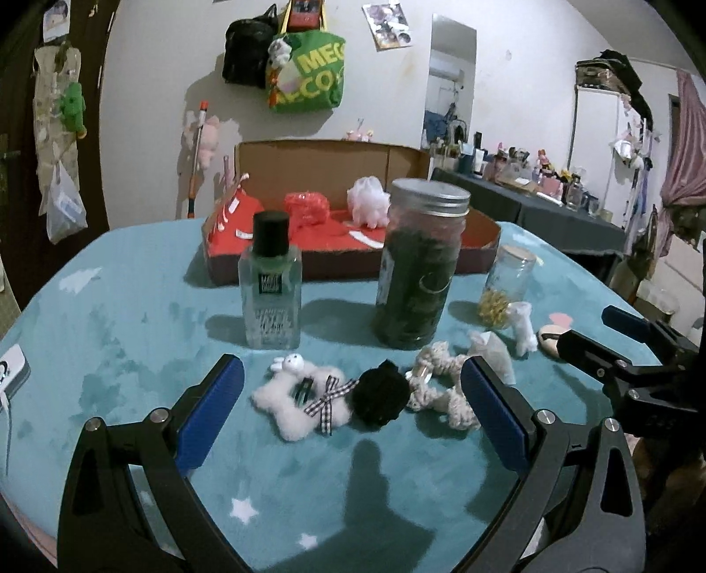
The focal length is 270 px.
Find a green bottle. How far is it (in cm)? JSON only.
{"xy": [270, 286], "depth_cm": 17.7}
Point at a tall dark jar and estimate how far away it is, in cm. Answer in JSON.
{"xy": [419, 264], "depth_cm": 17.9}
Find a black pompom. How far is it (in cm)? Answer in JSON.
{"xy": [381, 396], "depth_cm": 14.7}
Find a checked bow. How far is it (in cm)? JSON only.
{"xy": [332, 403], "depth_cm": 15.1}
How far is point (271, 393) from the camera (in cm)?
15.4
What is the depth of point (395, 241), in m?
0.183
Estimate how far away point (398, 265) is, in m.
0.186
